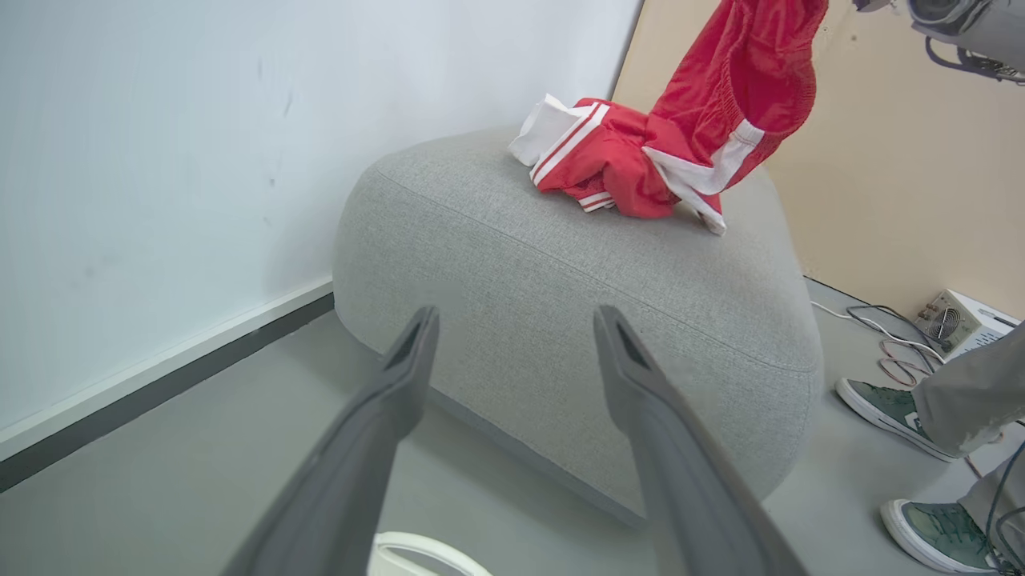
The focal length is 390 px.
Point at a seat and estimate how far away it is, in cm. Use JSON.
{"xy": [560, 281], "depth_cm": 36.2}
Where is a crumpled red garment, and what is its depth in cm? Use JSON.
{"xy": [592, 156], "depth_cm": 36.7}
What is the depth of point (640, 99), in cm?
129.0
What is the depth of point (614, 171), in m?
0.360
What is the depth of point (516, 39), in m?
0.749
